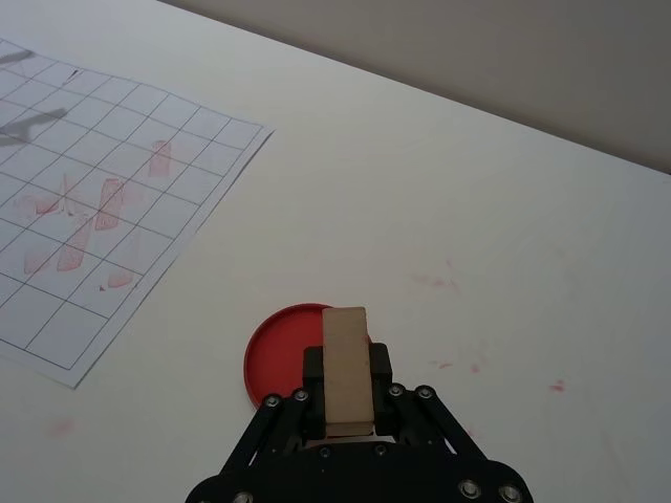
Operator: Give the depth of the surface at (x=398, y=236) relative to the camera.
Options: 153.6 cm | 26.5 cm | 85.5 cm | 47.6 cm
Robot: 26.5 cm
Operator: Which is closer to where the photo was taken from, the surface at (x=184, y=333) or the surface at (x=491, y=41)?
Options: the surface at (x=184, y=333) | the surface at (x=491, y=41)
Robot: the surface at (x=184, y=333)
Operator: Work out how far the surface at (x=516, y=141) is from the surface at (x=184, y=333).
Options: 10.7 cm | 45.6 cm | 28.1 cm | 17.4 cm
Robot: 28.1 cm
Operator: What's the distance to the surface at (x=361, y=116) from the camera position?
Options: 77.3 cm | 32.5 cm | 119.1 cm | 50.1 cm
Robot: 32.5 cm
